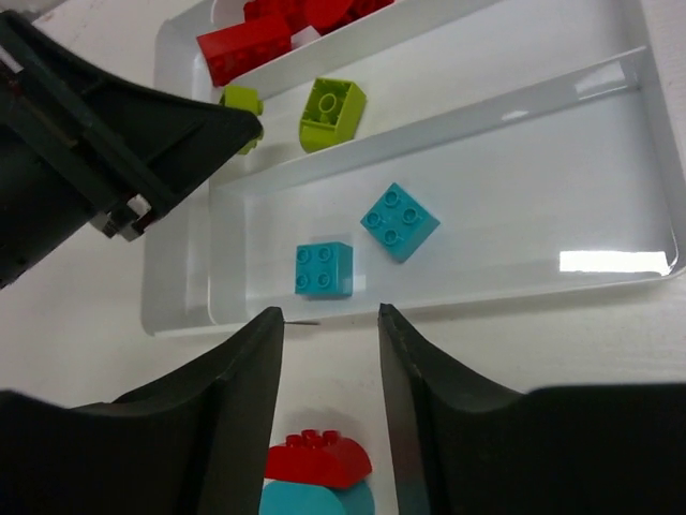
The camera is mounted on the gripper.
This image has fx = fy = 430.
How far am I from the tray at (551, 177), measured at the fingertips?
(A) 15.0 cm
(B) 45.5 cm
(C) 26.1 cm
(A) 15.0 cm
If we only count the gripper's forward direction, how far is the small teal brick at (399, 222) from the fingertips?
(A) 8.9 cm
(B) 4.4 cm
(A) 8.9 cm
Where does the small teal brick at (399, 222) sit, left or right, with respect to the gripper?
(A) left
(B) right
(B) right
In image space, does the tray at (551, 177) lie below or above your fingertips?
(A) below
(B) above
(B) above
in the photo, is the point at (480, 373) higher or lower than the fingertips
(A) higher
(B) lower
(B) lower
